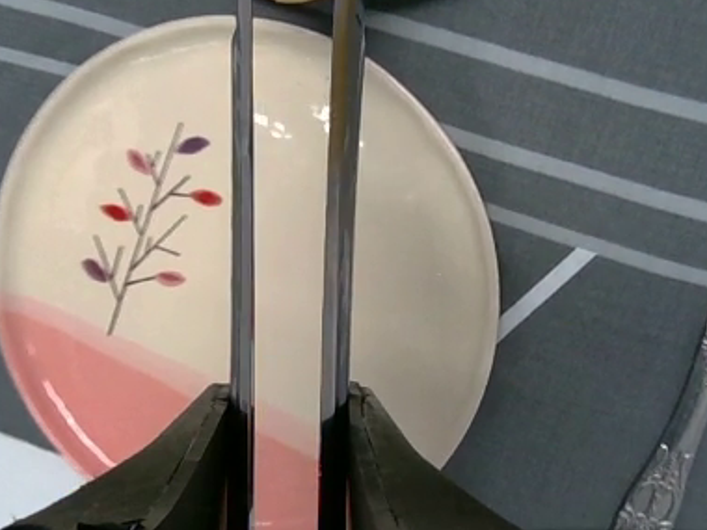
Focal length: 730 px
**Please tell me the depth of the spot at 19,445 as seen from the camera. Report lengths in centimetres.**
Somewhere near 32.7 cm.

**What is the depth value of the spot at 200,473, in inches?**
That's 3.8 in.

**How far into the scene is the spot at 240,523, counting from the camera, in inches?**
Depth: 5.1 in.

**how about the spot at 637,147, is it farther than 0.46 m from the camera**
No.

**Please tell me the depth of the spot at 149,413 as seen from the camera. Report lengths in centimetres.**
About 30.1 cm from the camera.

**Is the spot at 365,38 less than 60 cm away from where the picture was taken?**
Yes.

